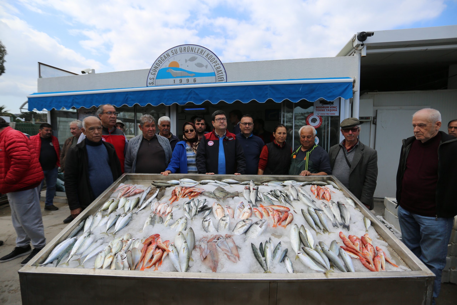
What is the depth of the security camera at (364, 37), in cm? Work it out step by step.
Endpoints: (356, 34), (373, 34)
Real size ≈ 36.1 cm
Apparent size = 373 - 356 = 17 px
Focal length ≈ 220 px
Distance = focal length · real size / apparent size = 220 · 36.1 / 17 = 467.2 cm
